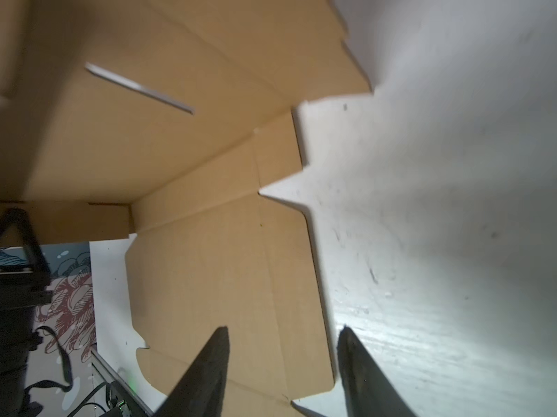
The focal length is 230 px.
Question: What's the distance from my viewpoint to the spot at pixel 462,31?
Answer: about 10.6 centimeters

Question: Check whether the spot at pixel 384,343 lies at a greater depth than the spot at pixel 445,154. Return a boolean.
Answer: true

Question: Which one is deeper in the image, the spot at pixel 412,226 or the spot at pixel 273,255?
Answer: the spot at pixel 273,255

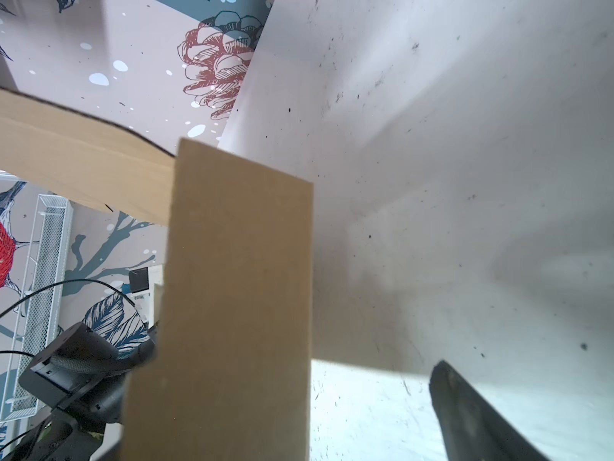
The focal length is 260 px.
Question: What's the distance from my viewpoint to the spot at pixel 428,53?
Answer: about 16.2 centimeters

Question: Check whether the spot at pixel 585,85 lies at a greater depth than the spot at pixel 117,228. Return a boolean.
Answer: false

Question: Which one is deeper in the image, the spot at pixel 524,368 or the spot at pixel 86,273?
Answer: the spot at pixel 86,273

